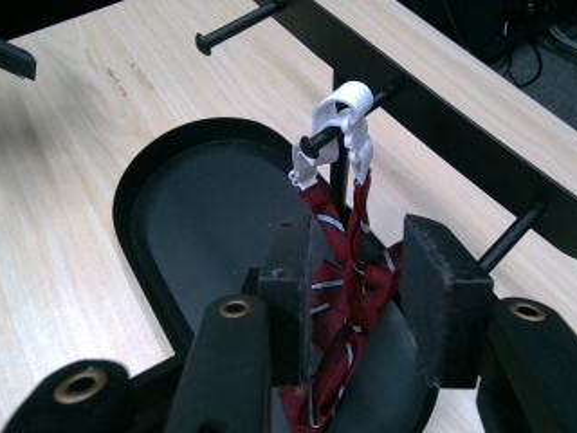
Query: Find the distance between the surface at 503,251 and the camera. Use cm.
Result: 11
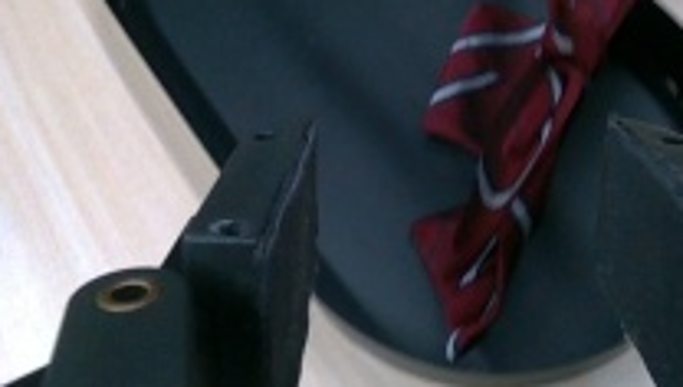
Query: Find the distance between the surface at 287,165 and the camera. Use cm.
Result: 9
